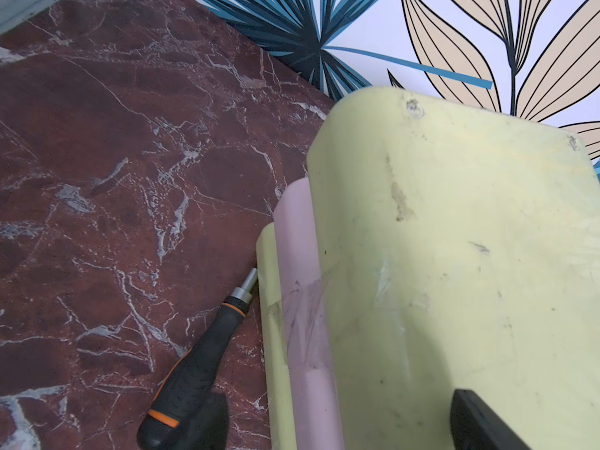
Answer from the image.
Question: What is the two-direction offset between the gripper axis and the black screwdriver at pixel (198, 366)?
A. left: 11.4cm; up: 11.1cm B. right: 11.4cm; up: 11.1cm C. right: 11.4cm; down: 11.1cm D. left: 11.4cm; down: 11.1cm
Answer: D

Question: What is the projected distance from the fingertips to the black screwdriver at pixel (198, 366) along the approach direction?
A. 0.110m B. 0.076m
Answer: A

